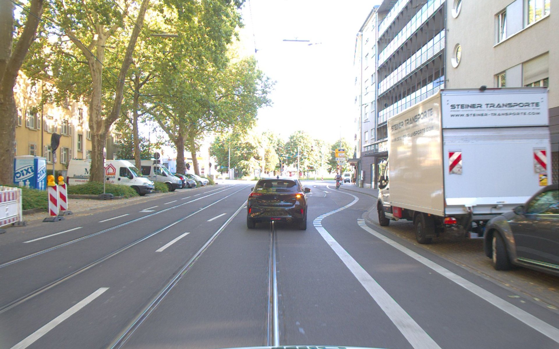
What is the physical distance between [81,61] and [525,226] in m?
34.2

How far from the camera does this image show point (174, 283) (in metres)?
6.67

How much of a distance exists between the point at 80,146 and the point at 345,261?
52.8 metres

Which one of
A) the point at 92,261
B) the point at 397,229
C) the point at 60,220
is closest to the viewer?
the point at 92,261

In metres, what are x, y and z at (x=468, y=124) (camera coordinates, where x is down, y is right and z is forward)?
(-0.89, 3.65, 9.28)

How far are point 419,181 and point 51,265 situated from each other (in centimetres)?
773

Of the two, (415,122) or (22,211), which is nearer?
(415,122)

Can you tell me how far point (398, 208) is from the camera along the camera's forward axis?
1329 centimetres

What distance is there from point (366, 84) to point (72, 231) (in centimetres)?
4531

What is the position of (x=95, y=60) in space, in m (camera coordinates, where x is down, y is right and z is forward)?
(-6.56, -11.73, 29.18)

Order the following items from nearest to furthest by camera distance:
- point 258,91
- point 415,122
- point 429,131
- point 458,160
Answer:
point 458,160 < point 429,131 < point 415,122 < point 258,91

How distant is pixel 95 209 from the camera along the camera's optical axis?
2083cm

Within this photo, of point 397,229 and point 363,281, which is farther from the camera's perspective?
point 397,229

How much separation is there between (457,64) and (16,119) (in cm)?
2290

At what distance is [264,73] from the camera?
194ft

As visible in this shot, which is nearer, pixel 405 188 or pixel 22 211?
pixel 405 188

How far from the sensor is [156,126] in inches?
2566

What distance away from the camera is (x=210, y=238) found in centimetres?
1129

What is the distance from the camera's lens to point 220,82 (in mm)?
49926

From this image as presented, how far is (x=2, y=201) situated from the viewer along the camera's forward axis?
1272 cm

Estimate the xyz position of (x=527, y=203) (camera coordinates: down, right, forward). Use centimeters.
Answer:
(47, 383, 738)

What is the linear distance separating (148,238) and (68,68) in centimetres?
2844

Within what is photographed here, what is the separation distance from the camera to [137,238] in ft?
36.1
